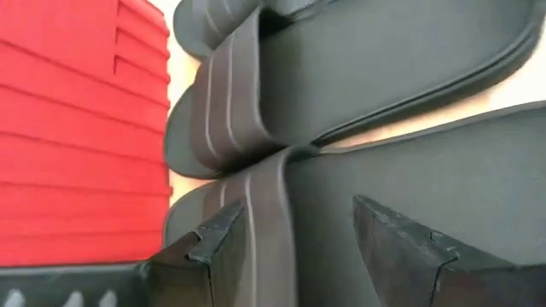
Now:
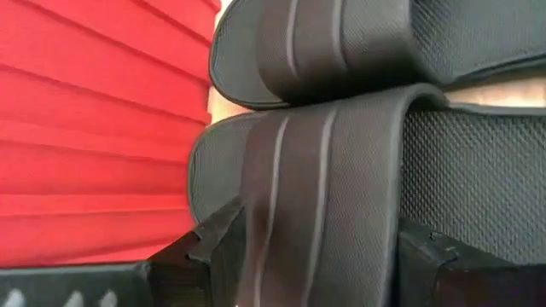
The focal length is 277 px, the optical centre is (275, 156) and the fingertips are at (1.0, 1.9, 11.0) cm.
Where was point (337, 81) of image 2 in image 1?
[239, 154]
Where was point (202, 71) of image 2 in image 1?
[160, 157]
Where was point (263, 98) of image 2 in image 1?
[204, 171]
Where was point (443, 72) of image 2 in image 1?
[301, 141]
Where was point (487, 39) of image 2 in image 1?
[322, 118]
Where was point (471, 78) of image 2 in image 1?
[320, 140]
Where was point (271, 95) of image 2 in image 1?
[208, 168]
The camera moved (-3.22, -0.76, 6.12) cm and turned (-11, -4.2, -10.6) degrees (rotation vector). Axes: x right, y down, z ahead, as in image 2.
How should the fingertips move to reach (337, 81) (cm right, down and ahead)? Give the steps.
Same point in image 1: (239, 154)
Lens distortion: small
Corrected for the turn = (239, 154) rotated by (11, 4.2, 10.6) degrees = (265, 96)
Disparity in x = 265 − 337 = -72 px
Pixels from centre = 265 − 275 = -10 px
Depth = (focal length × move right − pixels from centre × move ahead) ÷ disparity = (277 × (-3.22) − (-10) × 6.12) ÷ (-72) = (-891.94 − (-61.2)) ÷ (-72) = -830.74 ÷ (-72) = 11.5 cm
Right of the camera = (x − centre x) × depth ÷ focal length = (337 − 275) × 11.5 ÷ 277 = 2.6 cm
Down from the camera = (y − centre y) × depth ÷ focal length = (81 − 156) × 11.5 ÷ 277 = -3.1 cm
From the fingertips = (right, down, depth) − fingertips = (2.6, -3.1, 11.5) − (1.0, 1.9, 11.0) = (1.6, -5.0, 0.5) cm
Between the fingers? no
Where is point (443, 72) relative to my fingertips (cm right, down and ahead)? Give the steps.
Same point in image 1: (301, 141)
Lens distortion: small
Corrected for the turn = (301, 141) rotated by (11, 4.2, 10.6) degrees = (330, 94)
Disparity in x = 330 − 443 = -113 px
Pixels from centre = 330 − 275 = 55 px
Depth = (focal length × move right − pixels from centre × move ahead) ÷ disparity = (277 × (-3.22) − 55 × 6.12) ÷ (-113) = (-891.94 − 336.6) ÷ (-113) = -1228.54 ÷ (-113) = 10.9 cm
Right of the camera = (x − centre x) × depth ÷ focal length = (443 − 275) × 10.9 ÷ 277 = 6.6 cm
Down from the camera = (y − centre y) × depth ÷ focal length = (72 − 156) × 10.9 ÷ 277 = -3.3 cm
From the fingertips = (right, down, depth) − fingertips = (6.6, -3.3, 10.9) − (1.0, 1.9, 11.0) = (5.6, -5.2, -0.1) cm
Between the fingers? no
